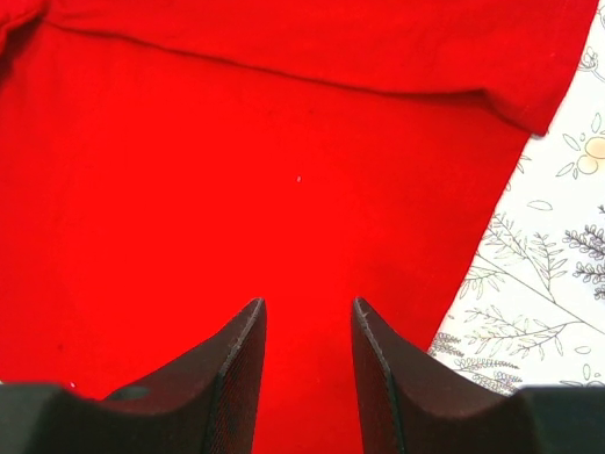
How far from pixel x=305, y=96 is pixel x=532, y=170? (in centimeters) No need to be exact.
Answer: The distance is about 13 centimeters.
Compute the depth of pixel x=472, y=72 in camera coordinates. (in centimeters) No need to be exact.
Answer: The camera is 24 centimeters from pixel x=472, y=72.
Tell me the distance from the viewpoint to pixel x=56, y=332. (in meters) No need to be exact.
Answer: Maybe 0.30 meters.
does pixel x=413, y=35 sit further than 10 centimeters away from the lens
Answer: yes
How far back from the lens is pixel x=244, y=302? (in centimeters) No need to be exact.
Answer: 26 centimeters, roughly.
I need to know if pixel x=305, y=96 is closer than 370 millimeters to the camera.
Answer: yes
